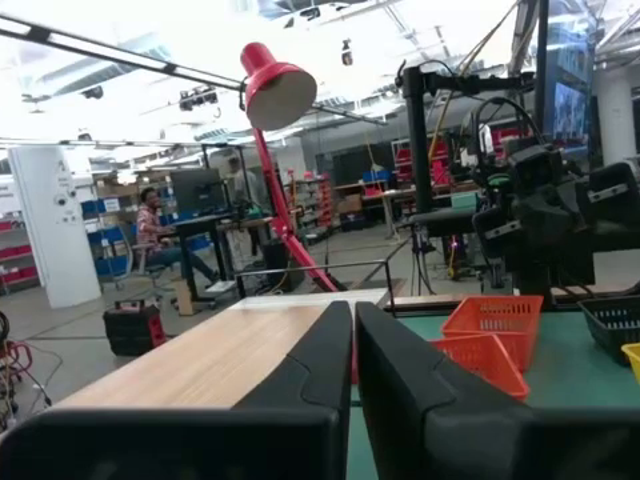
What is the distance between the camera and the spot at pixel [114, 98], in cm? 471.9
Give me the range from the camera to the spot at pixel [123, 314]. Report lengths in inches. 128.6
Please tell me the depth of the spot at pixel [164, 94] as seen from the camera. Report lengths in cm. 473.4
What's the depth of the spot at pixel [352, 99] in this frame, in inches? 182.1
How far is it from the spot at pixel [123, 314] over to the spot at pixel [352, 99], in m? 3.091
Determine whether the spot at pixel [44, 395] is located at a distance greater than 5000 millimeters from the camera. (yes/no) No.
